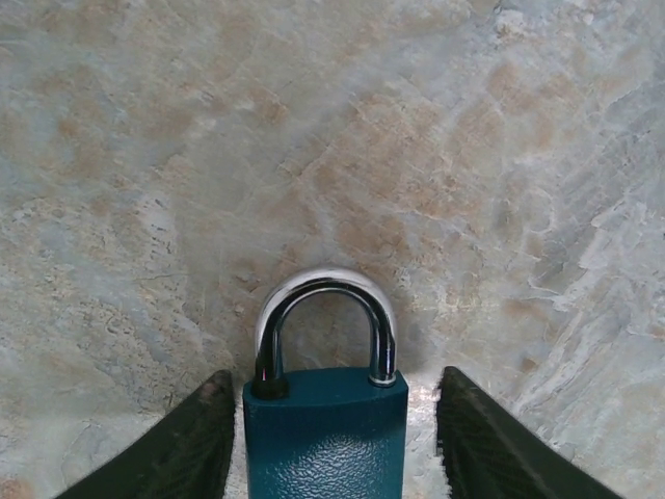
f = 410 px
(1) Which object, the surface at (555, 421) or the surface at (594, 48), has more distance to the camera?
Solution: The surface at (555, 421)
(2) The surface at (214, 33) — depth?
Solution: Approximately 79 millimeters
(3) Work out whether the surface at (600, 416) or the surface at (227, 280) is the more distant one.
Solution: The surface at (600, 416)
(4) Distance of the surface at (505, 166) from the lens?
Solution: Approximately 94 millimeters
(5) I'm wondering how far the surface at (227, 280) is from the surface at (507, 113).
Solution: Approximately 73 millimeters
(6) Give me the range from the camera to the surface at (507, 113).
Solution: Approximately 91 millimeters
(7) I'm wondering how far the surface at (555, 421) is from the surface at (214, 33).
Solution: Approximately 131 millimeters
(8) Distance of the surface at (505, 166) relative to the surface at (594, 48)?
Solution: Approximately 32 millimeters
